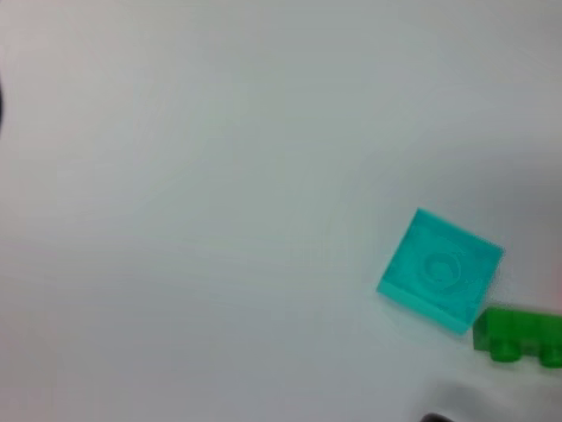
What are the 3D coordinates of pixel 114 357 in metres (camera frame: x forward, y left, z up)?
(0.225, 0.052, -0.045)

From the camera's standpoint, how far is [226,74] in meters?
0.28

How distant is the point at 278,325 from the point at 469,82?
0.419 feet

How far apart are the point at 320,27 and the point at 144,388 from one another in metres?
0.16

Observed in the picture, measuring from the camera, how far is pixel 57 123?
0.26 metres

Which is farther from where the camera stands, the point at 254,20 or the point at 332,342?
the point at 254,20

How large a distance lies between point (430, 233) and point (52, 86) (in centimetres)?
14.9

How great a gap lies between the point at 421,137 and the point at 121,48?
121 mm

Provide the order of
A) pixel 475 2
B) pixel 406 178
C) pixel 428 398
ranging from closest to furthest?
pixel 428 398
pixel 406 178
pixel 475 2

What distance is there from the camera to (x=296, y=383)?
22.5 centimetres

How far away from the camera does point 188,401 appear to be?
22.0 cm

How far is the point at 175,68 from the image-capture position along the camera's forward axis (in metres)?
0.28

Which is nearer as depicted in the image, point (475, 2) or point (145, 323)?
point (145, 323)

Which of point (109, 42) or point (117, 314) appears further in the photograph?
point (109, 42)

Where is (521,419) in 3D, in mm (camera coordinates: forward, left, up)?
(224, -75, -65)

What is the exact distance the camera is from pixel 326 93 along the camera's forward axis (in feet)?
0.92

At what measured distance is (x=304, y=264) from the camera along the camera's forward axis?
0.800 feet

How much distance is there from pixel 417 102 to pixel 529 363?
106mm

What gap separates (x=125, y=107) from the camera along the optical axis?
0.27 metres

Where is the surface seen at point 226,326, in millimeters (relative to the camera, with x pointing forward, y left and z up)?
(232, 18, -37)

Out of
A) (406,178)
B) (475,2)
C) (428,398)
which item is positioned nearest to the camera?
(428,398)

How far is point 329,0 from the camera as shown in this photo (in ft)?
0.99

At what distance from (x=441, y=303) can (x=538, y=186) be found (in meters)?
0.07
